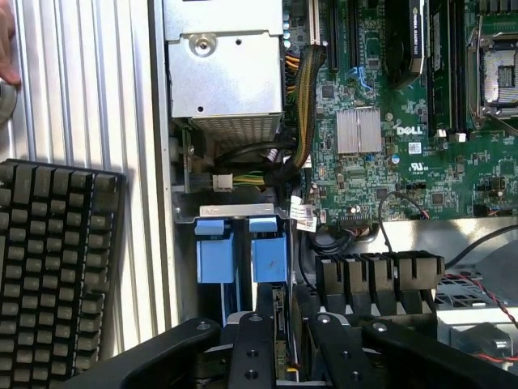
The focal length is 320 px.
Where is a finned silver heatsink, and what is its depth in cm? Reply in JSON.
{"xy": [358, 126], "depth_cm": 31.8}
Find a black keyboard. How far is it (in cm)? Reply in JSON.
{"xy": [61, 212], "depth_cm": 31.7}
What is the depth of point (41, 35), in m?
0.34
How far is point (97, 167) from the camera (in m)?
0.35
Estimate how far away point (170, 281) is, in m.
0.18
